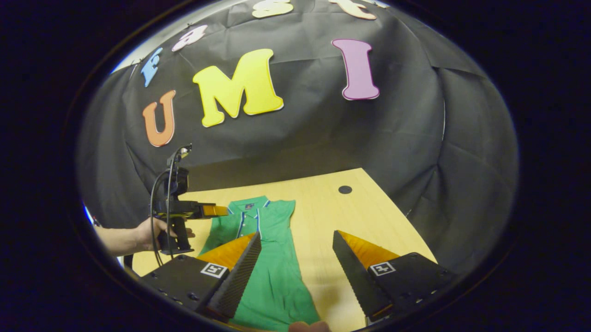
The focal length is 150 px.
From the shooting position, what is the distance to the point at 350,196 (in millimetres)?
521

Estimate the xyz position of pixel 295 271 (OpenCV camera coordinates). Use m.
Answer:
(-0.002, 0.279, 0.280)

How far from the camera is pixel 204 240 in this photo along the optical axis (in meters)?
0.379

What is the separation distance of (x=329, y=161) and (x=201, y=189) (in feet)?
2.239

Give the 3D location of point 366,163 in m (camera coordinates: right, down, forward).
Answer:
(0.330, -0.037, 0.645)

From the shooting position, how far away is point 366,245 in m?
0.101

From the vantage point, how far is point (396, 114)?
1.562ft

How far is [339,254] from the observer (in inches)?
4.69

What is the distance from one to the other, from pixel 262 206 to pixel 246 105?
431 millimetres

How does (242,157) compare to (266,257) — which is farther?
(242,157)

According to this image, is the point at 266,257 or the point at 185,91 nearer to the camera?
the point at 266,257

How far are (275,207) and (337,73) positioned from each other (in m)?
0.598

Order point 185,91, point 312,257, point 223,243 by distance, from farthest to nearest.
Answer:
point 185,91, point 223,243, point 312,257

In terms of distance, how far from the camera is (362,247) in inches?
3.90

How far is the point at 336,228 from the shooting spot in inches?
15.75

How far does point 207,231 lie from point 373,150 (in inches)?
30.34

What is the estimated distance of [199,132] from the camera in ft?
1.670

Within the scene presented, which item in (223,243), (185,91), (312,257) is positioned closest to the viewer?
(312,257)

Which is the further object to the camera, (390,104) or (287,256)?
(390,104)

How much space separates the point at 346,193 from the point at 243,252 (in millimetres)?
501

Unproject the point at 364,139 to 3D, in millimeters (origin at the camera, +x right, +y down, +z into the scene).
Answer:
(284, -143, 567)

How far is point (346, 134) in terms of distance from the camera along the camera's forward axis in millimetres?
552

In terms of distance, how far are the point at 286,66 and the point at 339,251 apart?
0.585 meters
